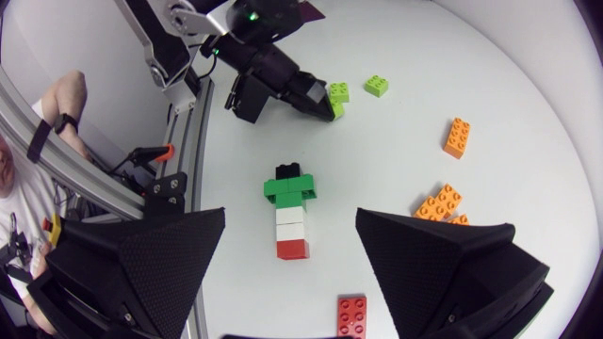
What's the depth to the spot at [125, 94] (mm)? Depth: 973 millimeters.
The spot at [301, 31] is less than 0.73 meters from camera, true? yes
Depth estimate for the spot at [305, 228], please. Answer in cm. 24.4 centimeters, roughly.
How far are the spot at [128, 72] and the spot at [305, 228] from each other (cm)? roughly 139.5 centimeters
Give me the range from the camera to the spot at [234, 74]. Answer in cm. That's 48.4 centimeters.
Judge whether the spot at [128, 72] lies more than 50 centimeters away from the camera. yes
